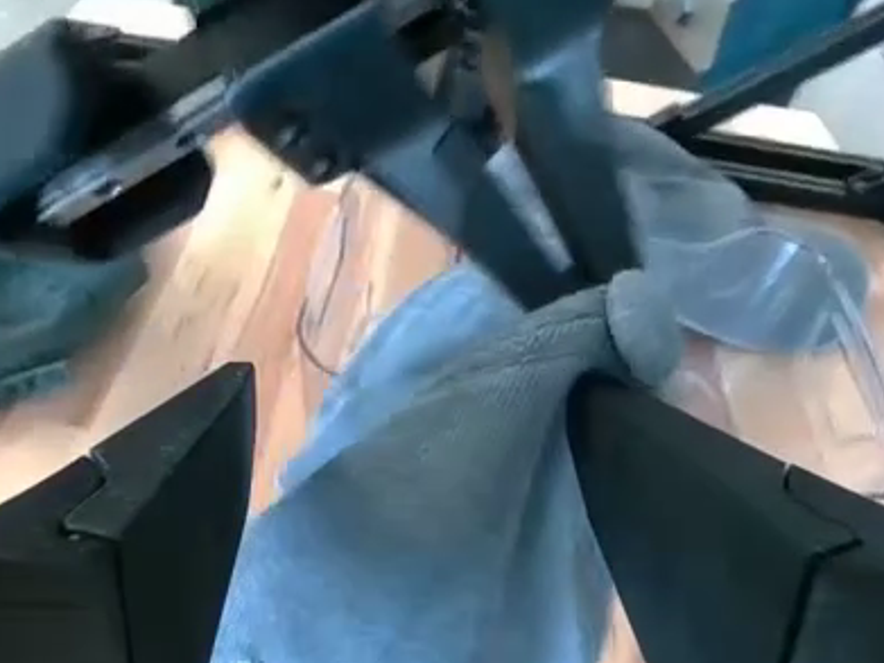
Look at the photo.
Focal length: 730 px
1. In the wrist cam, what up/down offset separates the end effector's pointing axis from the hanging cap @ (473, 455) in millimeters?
down by 8 mm
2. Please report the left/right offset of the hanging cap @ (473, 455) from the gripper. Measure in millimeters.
right by 6 mm
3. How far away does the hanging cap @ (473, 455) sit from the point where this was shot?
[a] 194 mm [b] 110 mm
b
